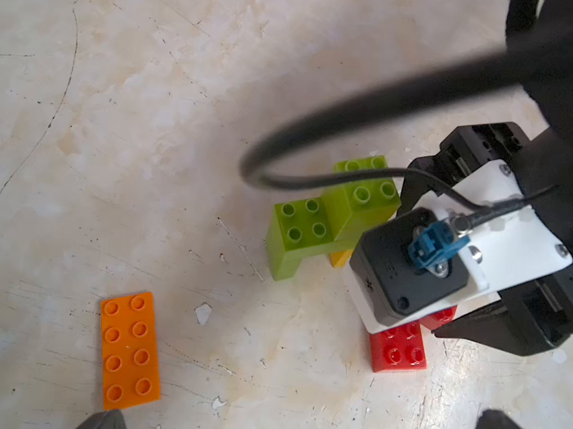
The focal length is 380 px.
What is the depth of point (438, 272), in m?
0.14
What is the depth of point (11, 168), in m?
0.28
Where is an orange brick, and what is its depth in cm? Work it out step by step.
Position in the image: (128, 334)
Opposite edges: (102, 353), (156, 348)
Apparent span = sqrt((156 - 102)^2 + (353 - 348)^2) = 54 px
True span ≈ 3.2 cm
Distance from the camera = focal length * true span / apparent span = 380 * 3.2 / 54 = 22.5 cm
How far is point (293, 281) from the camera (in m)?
0.28
